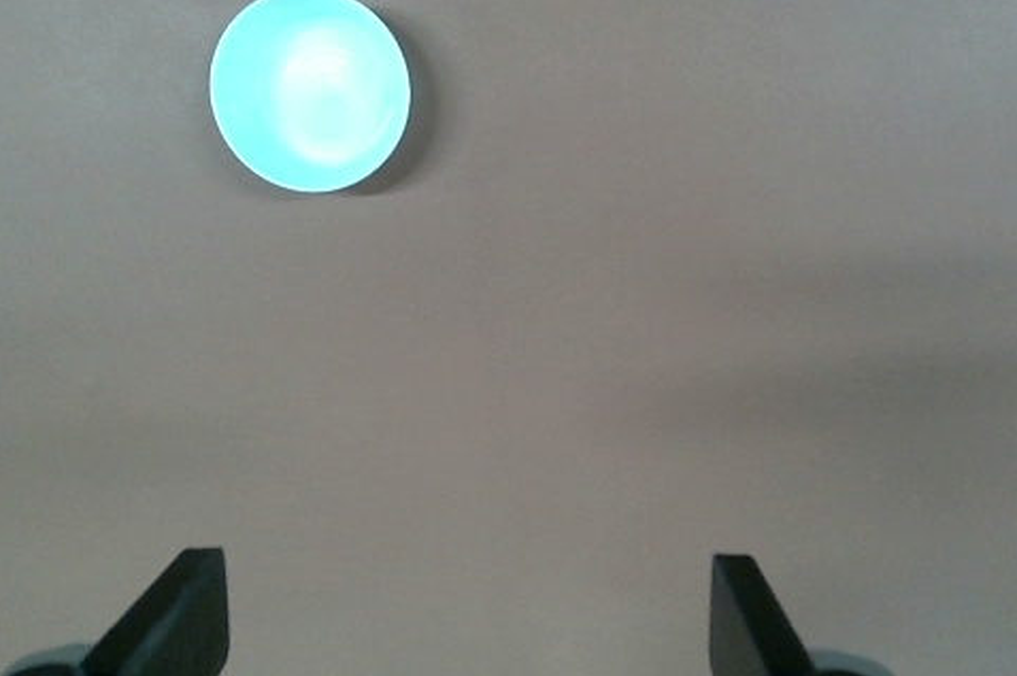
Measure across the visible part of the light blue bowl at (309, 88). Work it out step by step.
Physical size ≈ 12.1 cm
Opposite edges: (211, 89), (409, 89)
Size in the image = 409 − 211 = 198 px
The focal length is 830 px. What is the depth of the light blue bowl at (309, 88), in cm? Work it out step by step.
Depth = focal length × physical size ÷ size in the image = 830 × 12.1 ÷ 198 = 50.7 cm
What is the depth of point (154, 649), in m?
0.120
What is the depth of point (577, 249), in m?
0.549
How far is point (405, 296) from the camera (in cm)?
55.6
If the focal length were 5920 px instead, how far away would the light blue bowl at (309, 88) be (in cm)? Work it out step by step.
Depth = focal length × physical size ÷ size in the image = 5920 × 12.1 ÷ 198 = 361.8 cm
